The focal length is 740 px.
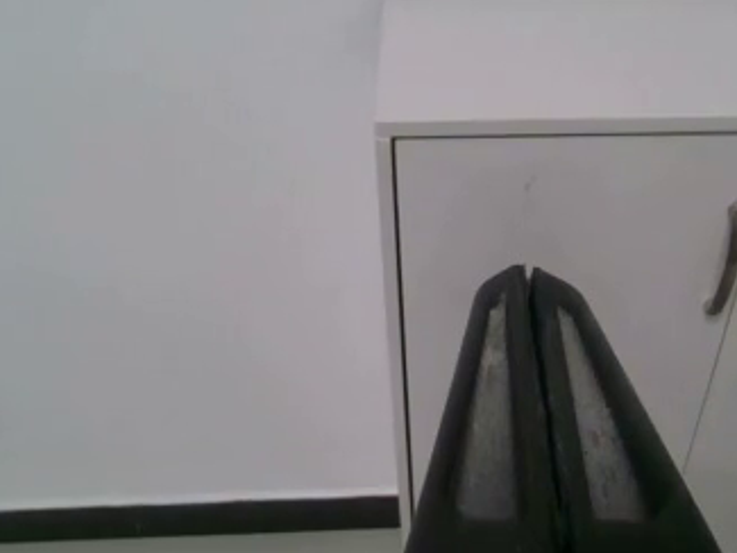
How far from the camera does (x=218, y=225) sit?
828mm

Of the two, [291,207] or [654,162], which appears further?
[291,207]

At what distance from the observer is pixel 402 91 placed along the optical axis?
476 mm

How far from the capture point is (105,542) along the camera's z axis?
113.6 centimetres

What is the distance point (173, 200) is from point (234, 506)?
0.498m

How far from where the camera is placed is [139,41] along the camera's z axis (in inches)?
28.38

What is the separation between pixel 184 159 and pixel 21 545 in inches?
27.94

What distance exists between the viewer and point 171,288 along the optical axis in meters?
0.879

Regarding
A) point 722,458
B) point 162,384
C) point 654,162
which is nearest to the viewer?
point 654,162

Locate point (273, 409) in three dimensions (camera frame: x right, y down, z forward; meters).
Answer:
(-0.122, 0.175, 0.988)

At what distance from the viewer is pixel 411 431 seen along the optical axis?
588 millimetres

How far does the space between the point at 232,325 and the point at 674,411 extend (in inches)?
20.66

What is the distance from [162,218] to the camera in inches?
32.54

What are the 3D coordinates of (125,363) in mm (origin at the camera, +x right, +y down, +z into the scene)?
(-292, 108, 946)

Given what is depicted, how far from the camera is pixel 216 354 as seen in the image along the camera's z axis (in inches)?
36.79

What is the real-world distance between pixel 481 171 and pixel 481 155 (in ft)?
0.035

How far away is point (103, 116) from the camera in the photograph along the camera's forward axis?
30.08 inches

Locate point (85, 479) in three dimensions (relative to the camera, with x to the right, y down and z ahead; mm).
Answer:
(-391, 285, 1076)

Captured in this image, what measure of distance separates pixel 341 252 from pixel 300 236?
0.048 meters

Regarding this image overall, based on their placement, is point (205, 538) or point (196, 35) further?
point (205, 538)

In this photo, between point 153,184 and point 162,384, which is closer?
point 153,184

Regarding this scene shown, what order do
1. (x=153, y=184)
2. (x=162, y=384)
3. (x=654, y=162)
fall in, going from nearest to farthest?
(x=654, y=162) < (x=153, y=184) < (x=162, y=384)

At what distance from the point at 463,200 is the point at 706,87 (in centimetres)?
18.0
